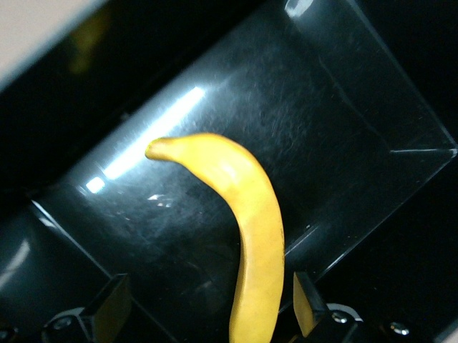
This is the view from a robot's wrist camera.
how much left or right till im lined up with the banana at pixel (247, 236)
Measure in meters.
0.022 m to the right.
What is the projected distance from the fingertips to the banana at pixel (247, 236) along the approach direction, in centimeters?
3.4 cm.
